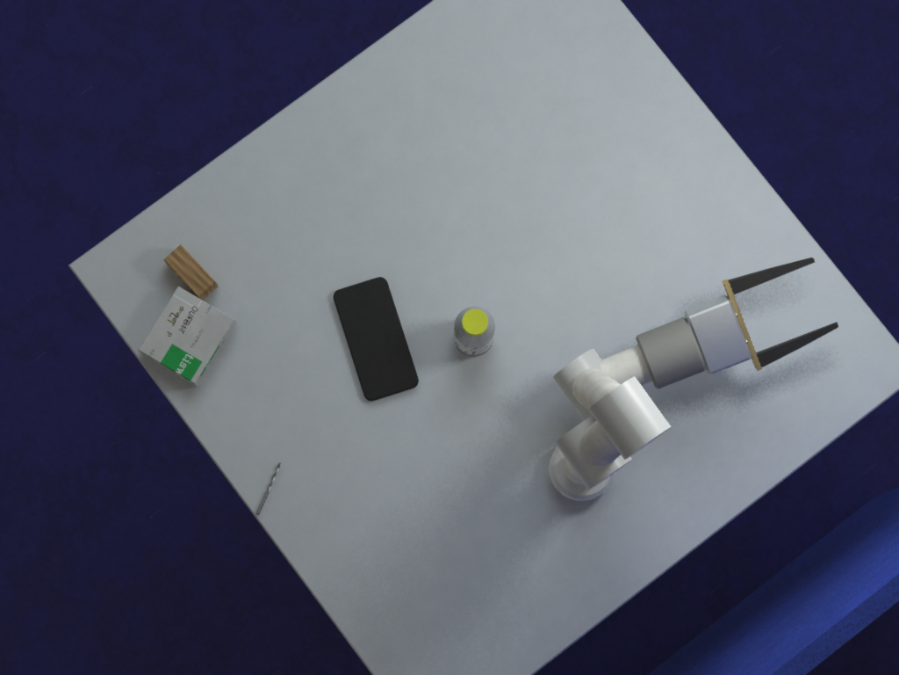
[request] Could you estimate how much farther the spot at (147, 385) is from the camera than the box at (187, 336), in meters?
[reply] about 0.68 m
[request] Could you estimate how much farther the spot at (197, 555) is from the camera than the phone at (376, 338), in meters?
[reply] about 0.62 m
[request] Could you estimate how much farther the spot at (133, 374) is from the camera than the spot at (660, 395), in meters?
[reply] about 0.67 m
